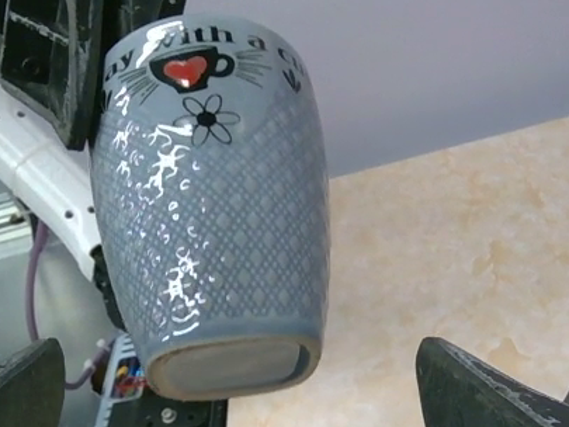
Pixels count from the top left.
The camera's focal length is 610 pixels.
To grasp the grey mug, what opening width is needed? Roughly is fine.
Approx. 57 millimeters.
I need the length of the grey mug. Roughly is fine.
Approx. 97 millimeters.
